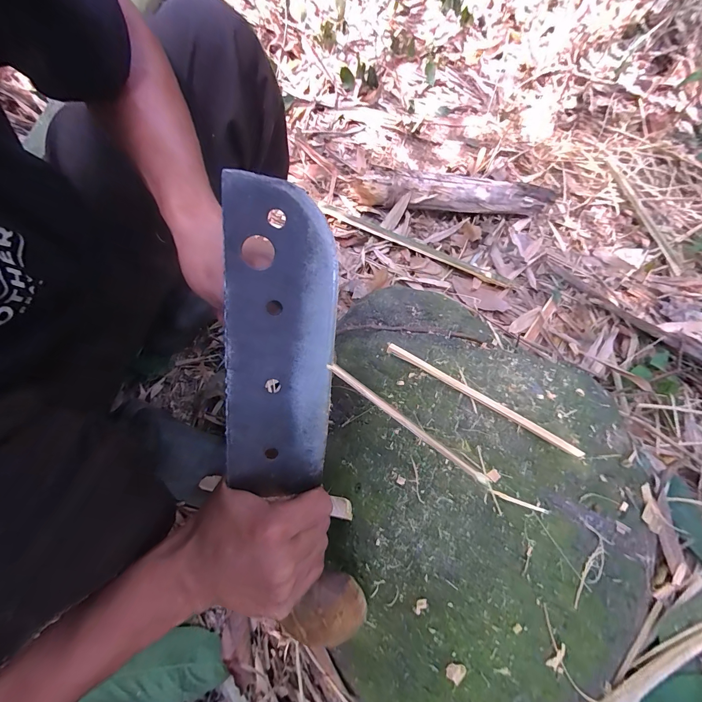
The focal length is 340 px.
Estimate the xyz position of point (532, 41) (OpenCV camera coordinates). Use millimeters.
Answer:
(633, -1082, 1185)

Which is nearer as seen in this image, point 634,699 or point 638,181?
point 634,699

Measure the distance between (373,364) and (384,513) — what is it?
0.169 meters

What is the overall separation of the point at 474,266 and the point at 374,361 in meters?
0.528

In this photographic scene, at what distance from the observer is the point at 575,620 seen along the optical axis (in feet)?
1.015

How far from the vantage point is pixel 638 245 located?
91.9 centimetres

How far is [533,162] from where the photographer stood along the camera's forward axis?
1029mm

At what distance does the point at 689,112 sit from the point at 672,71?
174 mm

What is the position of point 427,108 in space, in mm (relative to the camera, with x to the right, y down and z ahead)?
(257, -809, 1134)

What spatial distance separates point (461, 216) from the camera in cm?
91.9

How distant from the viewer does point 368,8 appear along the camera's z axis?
1.328m

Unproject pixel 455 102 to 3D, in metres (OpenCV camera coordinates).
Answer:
(0.348, -0.826, 1.130)

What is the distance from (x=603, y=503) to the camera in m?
0.360

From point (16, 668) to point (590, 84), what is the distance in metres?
1.745

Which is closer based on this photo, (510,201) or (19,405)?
(19,405)

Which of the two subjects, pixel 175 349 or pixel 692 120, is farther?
pixel 692 120

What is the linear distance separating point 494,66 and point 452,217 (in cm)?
71.5

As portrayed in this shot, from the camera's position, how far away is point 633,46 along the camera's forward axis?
112.0 centimetres

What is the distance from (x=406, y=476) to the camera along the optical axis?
14.08 inches

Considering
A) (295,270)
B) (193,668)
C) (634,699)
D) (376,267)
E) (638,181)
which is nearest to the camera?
(295,270)

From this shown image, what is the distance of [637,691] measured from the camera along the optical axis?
326 mm

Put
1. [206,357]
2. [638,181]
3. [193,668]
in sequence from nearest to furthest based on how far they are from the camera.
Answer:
[193,668] < [206,357] < [638,181]

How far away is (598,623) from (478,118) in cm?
127.2
